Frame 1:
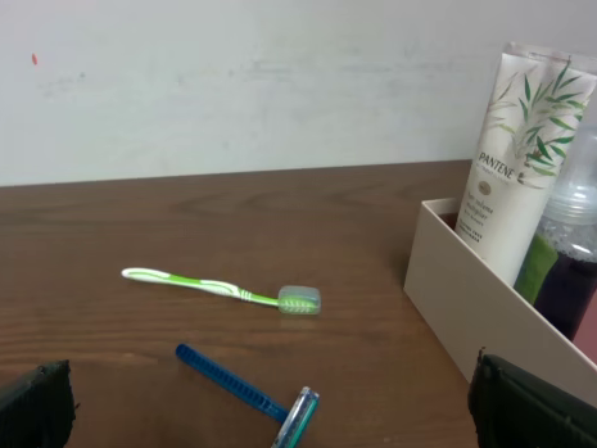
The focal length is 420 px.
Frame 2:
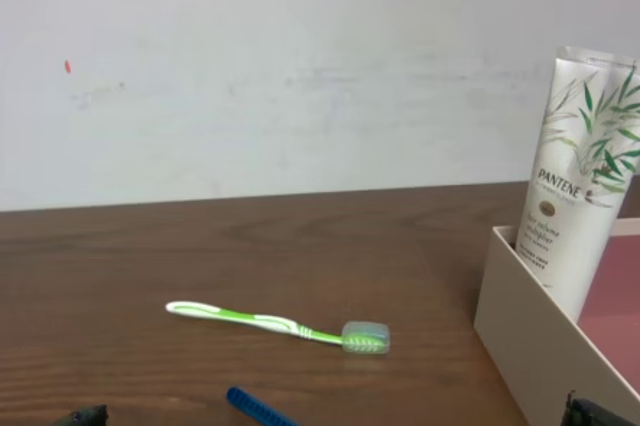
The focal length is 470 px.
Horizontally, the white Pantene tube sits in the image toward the right.
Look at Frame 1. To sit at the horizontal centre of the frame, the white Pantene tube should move left.
